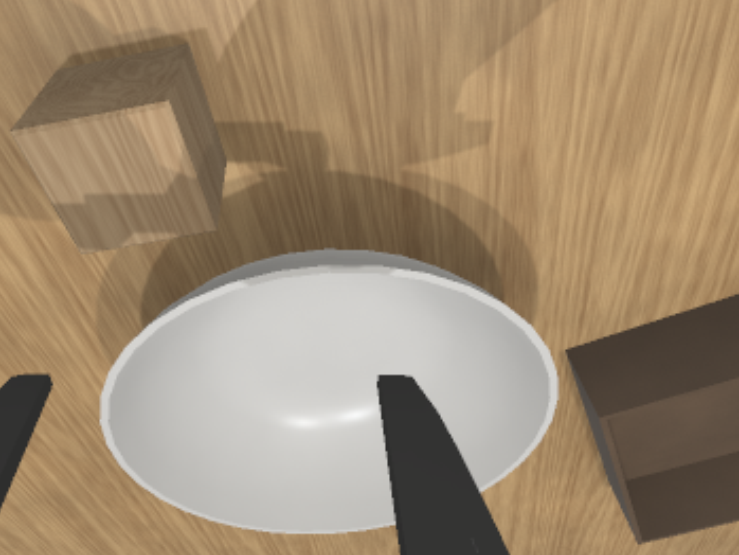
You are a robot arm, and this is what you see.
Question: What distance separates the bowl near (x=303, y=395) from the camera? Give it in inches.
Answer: 11.0 in.

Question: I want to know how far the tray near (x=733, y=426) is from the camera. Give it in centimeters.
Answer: 34.3 cm.

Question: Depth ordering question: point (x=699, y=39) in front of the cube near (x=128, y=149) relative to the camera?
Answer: No.

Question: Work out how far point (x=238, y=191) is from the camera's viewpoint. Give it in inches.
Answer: 7.9 in.

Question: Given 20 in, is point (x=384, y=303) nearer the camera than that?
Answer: Yes.

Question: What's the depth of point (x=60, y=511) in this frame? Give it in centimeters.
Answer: 34.0 cm.

